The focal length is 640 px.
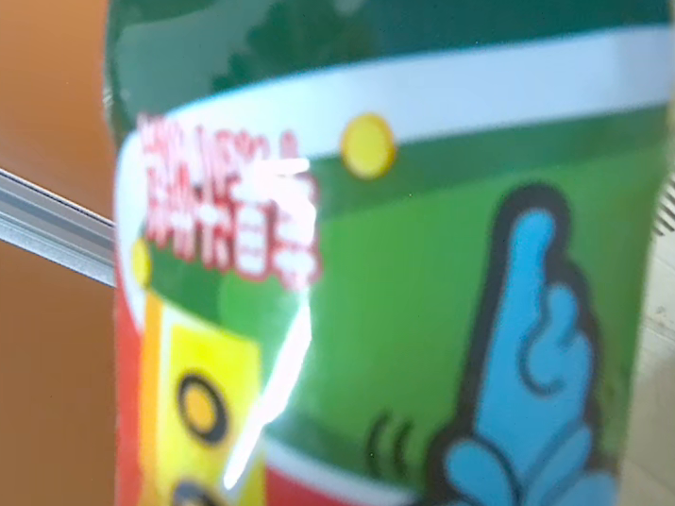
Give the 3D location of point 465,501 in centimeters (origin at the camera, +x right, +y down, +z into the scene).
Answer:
(1.0, 1.8, 5.6)

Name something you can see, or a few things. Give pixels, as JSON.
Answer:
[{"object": "green-and-red label", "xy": [390, 275]}]

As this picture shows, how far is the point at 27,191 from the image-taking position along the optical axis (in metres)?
0.61

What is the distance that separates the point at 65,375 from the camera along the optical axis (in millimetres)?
632

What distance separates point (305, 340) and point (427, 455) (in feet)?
0.04

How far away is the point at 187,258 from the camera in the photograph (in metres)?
0.05

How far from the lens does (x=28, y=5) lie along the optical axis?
389 mm

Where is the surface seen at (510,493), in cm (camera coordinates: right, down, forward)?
(1.4, 1.8, 5.7)

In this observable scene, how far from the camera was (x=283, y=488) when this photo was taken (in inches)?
2.17

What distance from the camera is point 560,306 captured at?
0.05 meters

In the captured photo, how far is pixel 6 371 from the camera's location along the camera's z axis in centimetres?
60.3

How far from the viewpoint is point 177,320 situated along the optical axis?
5.5 centimetres
